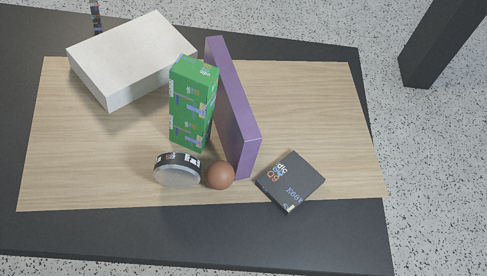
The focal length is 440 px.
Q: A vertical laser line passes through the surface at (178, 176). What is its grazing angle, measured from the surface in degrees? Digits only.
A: 0
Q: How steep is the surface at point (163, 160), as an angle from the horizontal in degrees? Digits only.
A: 37
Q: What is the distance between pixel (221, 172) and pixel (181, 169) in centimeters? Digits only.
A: 8
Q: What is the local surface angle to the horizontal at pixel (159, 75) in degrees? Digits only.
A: 90
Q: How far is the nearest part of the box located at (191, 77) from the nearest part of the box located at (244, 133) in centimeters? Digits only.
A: 2
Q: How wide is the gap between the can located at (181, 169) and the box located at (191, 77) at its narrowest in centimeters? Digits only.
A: 5
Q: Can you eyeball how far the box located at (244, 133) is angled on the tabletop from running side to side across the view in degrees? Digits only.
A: 72
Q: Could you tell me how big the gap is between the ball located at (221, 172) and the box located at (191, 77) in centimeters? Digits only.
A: 4
